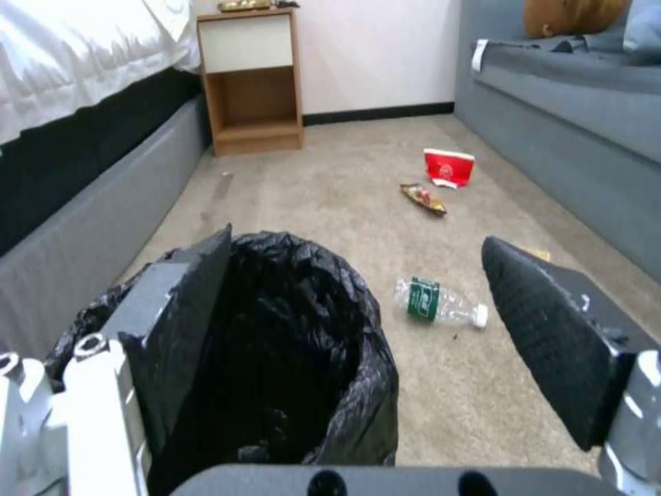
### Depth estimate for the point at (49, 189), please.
I'd estimate 66.7 centimetres.

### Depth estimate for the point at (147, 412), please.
I'd estimate 8.4 centimetres.

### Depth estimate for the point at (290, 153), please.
I'd estimate 150.3 centimetres.

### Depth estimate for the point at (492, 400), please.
I'd estimate 54.8 centimetres.

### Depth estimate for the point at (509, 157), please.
I'd estimate 127.1 centimetres.

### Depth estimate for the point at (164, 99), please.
I'd estimate 120.9 centimetres.

